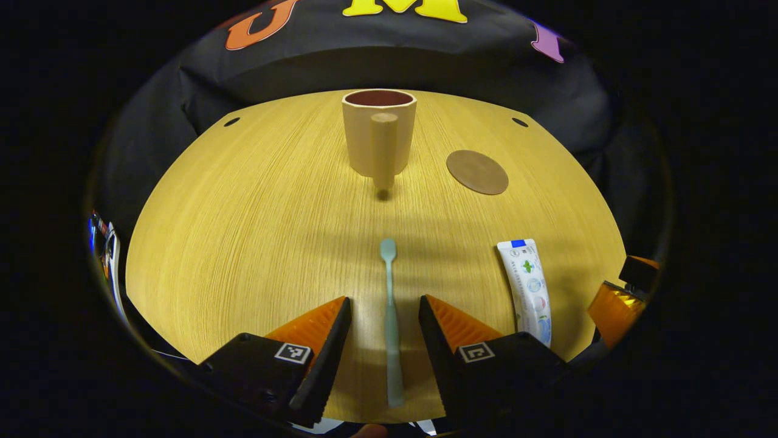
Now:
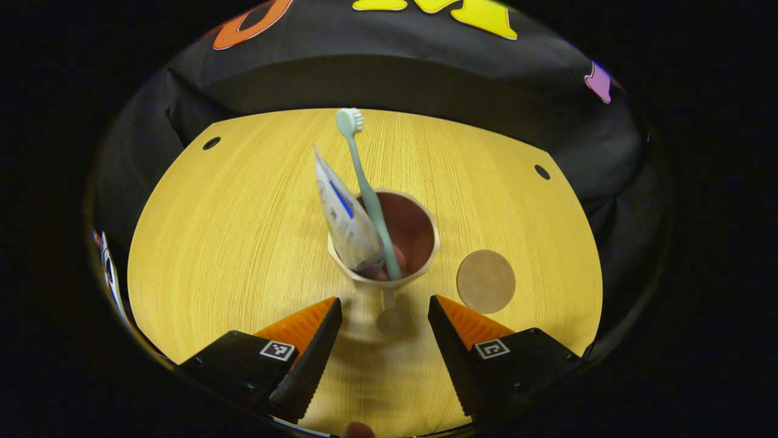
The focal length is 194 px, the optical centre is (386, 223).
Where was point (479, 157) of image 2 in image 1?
[458, 111]
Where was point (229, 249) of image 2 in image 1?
[250, 173]
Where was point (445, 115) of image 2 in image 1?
[427, 88]
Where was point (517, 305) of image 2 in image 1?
[517, 195]
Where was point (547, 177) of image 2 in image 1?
[525, 125]
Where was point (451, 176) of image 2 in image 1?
[434, 119]
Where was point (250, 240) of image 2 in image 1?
[271, 163]
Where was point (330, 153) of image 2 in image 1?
[336, 113]
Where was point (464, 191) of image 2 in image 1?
[445, 126]
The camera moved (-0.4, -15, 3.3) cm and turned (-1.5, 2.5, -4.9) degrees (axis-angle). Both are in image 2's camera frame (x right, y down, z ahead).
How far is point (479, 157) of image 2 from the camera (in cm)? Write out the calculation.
Same point in image 1: (458, 111)
Lens distortion: too large to triangulate
Estimated depth ≈ 33.9 cm
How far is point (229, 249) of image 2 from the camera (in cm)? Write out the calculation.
Same point in image 1: (250, 173)
Lens distortion: too large to triangulate
Estimated depth ≈ 19.1 cm
